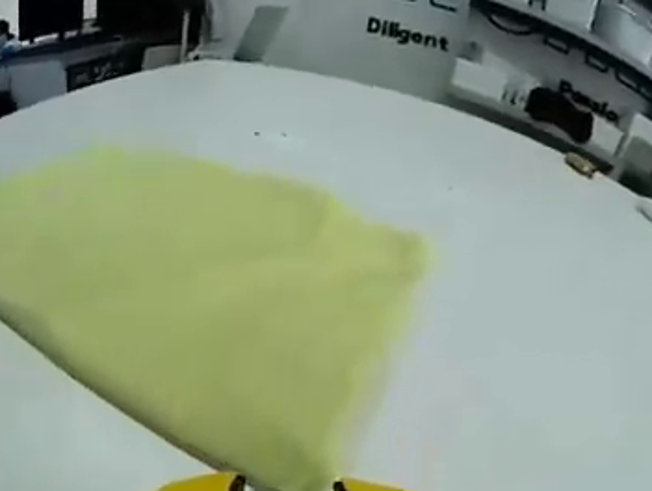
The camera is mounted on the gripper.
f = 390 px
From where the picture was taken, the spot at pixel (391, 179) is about 40.0 cm away.
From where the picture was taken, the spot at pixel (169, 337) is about 16.9 cm away.
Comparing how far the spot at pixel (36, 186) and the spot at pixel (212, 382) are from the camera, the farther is the spot at pixel (36, 186).
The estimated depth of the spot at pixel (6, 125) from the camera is 44.7 cm.
